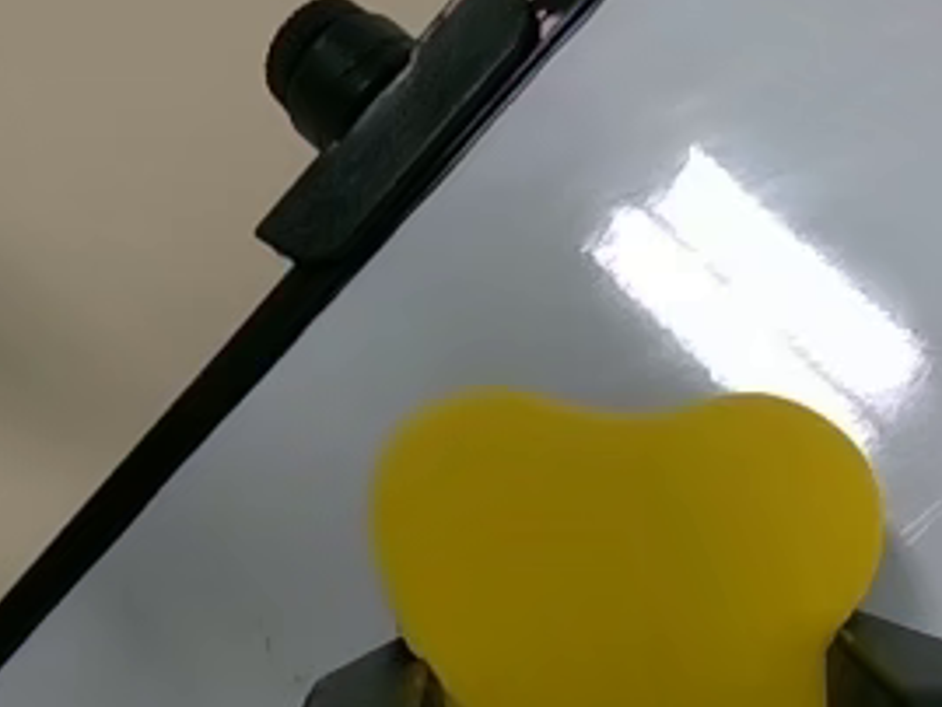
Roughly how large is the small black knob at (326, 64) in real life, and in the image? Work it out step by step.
True size ≈ 1.1 cm
Endpoints: (286, 111), (372, 14)
Size in pixels = √((372 - 286)² + (111 - 14)²) = 130 px
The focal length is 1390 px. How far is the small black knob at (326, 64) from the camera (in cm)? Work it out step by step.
Distance from the camera = focal length · true size / size in pixels = 1390 · 1.1 / 130 = 11.8 cm
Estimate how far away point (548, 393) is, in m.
0.115
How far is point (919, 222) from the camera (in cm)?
10.7
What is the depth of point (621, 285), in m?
0.114
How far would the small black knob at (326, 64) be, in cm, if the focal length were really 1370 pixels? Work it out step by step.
Distance from the camera = focal length · true size / size in pixels = 1370 · 1.1 / 130 = 11.6 cm
